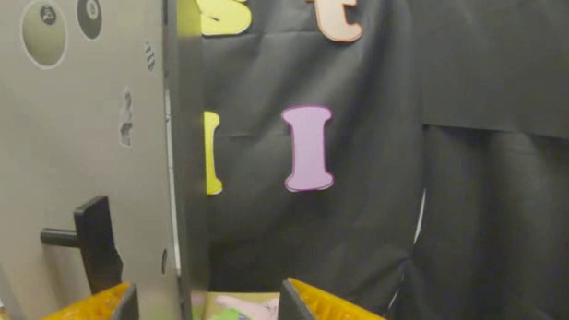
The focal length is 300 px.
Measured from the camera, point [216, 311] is 74.8 cm away.
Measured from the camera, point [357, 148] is 96.0 cm away.
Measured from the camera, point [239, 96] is 90.8 cm away.
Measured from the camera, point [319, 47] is 90.6 cm away.
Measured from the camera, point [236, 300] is 70.0 cm away.
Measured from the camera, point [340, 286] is 103.5 cm away.
